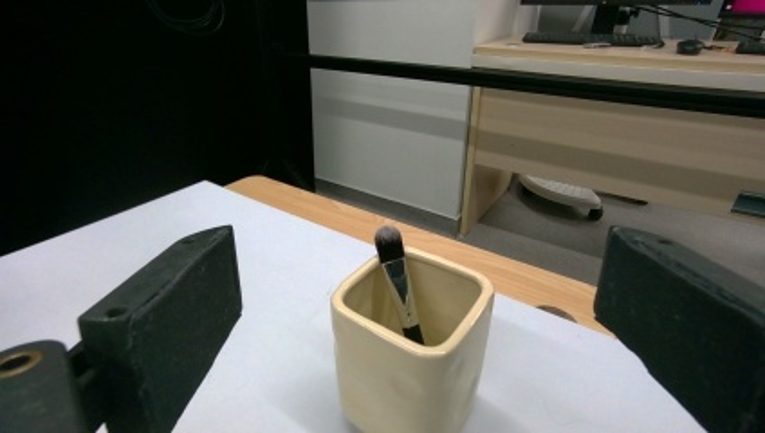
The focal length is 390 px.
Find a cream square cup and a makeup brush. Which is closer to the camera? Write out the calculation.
Cream square cup: at (406, 383), depth ≈ 20.5 cm
Makeup brush: at (388, 242), depth ≈ 26.0 cm
Depths: 20.5 < 26.0
Closer to the camera: cream square cup
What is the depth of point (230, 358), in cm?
32.4
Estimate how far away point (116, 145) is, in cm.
129.2
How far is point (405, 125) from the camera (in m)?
1.599
